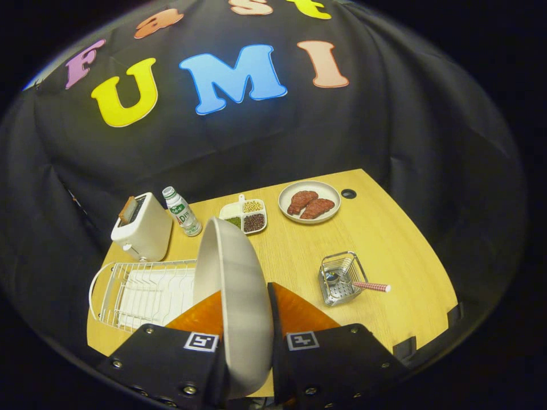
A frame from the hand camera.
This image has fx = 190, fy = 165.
whats closer to the camera the surface at (x=348, y=278) or the surface at (x=361, y=238)
Tell me briefly. -> the surface at (x=348, y=278)
Distance of the surface at (x=329, y=94) from the lens? I need it in cm. Tell me briefly. -> Close to 61.7 cm.
Work out how far the surface at (x=280, y=105) is from the camera's viewpoint. I need it in cm. Tell me briefly. -> The camera is 61.9 cm from the surface at (x=280, y=105).
From this vantage point, how far off is the surface at (x=413, y=242)? I need it in cm. Tell me briefly. -> Close to 43.0 cm.
How far apart are the surface at (x=386, y=222) and the surface at (x=329, y=94) in real space, point to point? I need it in cm. Tell me briefly. -> Best guess: 60.0 cm.
